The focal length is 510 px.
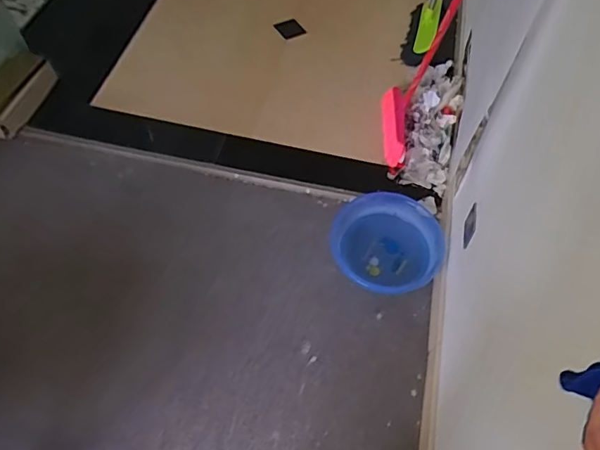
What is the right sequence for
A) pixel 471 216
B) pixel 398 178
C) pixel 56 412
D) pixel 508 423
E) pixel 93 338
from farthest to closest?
pixel 398 178
pixel 93 338
pixel 56 412
pixel 471 216
pixel 508 423

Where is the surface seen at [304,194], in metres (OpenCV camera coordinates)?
(0.022, -0.098, 1.681)

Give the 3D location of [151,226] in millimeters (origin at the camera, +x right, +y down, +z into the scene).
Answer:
(-386, 4, 1473)

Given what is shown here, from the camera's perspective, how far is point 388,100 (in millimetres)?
1841

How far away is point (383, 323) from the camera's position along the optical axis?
1.380 m

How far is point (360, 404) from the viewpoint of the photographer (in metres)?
1.256

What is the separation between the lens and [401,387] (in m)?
1.269

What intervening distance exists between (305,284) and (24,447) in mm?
751

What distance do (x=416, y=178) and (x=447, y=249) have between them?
356mm

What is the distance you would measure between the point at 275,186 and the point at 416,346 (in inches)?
28.14

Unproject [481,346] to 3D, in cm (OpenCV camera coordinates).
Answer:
(34.7, 23.2, 93.2)

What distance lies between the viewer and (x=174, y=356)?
1.366 meters

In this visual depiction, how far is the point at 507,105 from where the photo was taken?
105.6 cm

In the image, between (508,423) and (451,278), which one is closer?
(508,423)

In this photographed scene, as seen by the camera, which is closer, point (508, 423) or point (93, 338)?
point (508, 423)

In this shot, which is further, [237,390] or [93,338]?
[93,338]

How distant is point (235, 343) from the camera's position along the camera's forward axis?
1.378 m

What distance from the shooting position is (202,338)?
139.4 cm

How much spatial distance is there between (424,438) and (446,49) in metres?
1.538

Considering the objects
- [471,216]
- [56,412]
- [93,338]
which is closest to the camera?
[471,216]

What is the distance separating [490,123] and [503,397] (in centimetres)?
68.0

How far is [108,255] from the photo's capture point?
1438mm

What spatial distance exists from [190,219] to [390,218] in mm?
584
